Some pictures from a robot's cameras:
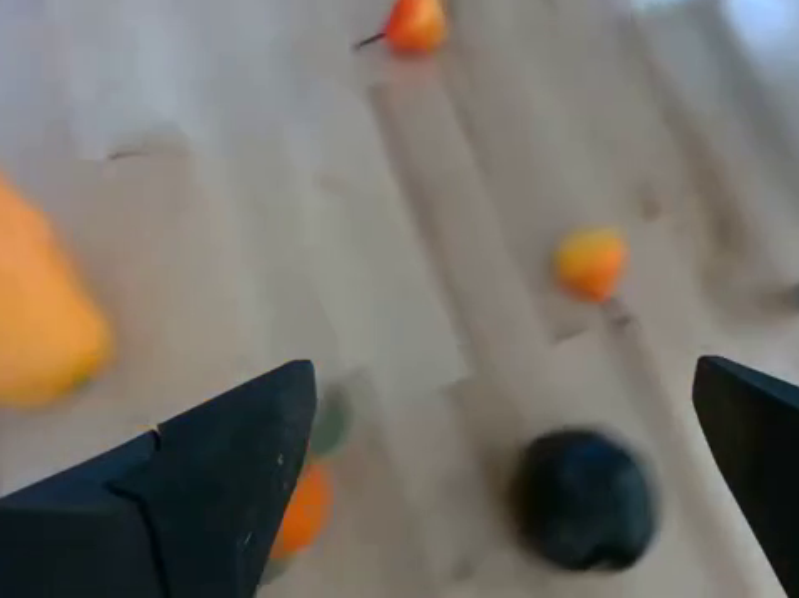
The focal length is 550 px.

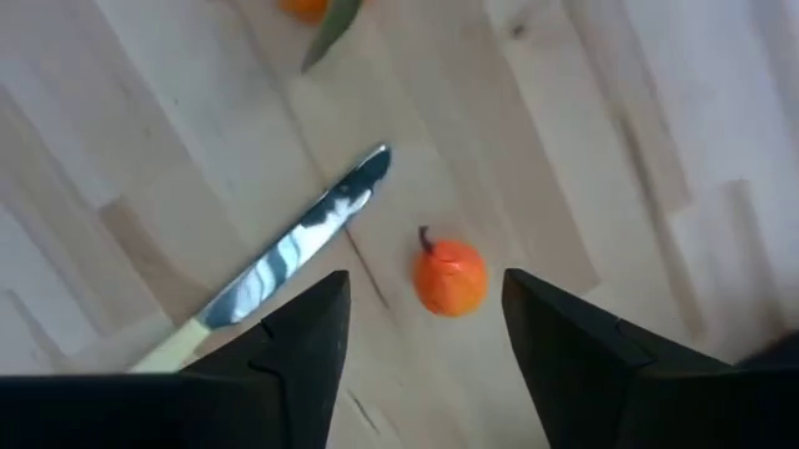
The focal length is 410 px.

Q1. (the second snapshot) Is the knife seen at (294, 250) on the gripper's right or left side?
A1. left

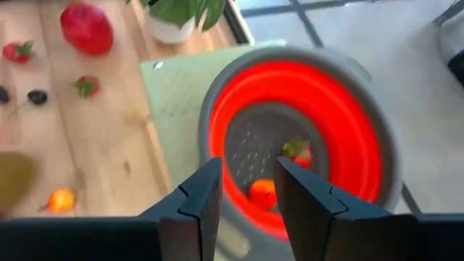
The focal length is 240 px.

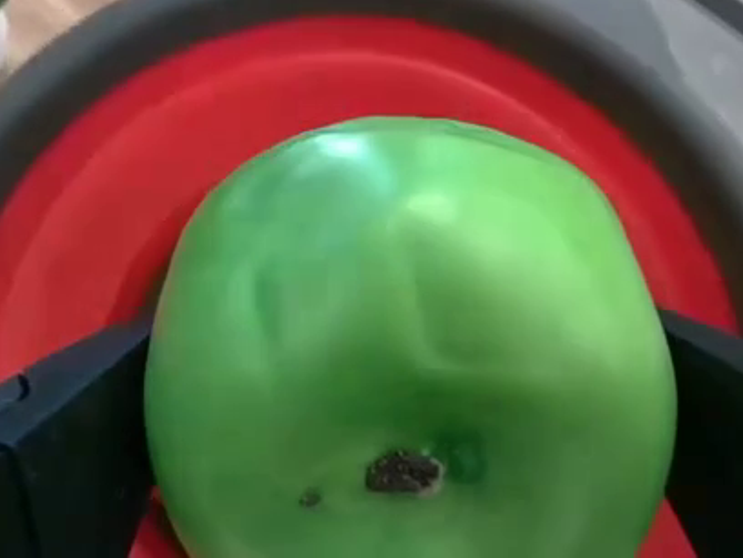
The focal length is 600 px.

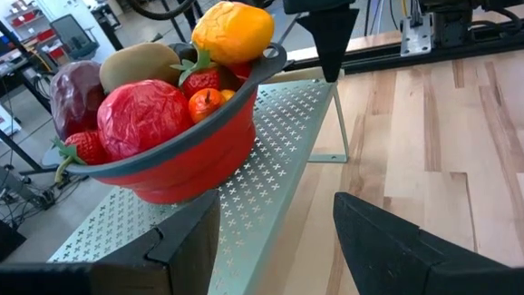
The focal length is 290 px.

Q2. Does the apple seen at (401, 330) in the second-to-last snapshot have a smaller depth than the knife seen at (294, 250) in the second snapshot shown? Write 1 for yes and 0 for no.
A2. 1

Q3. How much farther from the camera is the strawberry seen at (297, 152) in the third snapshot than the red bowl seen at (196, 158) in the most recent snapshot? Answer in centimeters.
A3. 4.5

